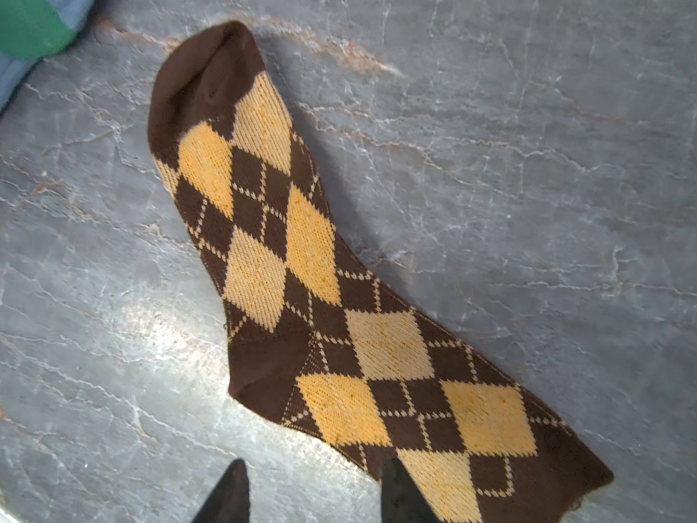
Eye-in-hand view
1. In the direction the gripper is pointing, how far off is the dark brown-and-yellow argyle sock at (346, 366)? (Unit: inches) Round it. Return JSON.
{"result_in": 3}
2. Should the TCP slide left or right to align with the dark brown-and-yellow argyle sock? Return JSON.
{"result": "right"}
